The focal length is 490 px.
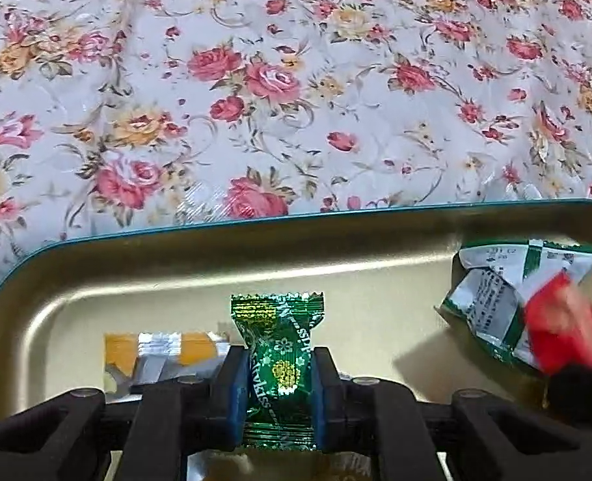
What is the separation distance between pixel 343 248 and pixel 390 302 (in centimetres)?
3.2

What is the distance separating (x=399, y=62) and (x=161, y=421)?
246mm

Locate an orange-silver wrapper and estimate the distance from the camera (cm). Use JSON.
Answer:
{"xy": [155, 352], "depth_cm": 18.5}

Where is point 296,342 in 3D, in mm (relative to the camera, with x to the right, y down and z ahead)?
(0, 32, 151)

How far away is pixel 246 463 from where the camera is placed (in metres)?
0.172

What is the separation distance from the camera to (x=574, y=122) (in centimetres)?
27.8

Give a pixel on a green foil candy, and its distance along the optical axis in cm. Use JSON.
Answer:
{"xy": [279, 368], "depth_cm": 14.4}

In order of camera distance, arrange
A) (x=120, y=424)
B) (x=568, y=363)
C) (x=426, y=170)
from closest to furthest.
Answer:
(x=120, y=424) → (x=568, y=363) → (x=426, y=170)

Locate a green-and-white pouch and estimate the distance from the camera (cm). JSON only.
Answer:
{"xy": [500, 297], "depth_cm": 19.4}

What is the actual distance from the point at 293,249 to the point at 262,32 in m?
0.135

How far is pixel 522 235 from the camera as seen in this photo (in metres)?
0.229

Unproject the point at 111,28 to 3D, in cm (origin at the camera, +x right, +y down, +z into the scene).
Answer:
(-10.5, -12.3, 24.6)

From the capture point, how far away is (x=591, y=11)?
0.352 m

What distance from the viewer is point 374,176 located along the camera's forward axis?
222 millimetres

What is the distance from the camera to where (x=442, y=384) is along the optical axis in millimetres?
200

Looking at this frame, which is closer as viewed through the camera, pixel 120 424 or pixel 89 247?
pixel 120 424

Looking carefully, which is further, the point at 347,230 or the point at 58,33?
the point at 58,33

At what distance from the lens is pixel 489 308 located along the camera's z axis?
0.654ft

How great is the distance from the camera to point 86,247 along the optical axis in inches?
7.29

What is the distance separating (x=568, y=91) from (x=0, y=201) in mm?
349
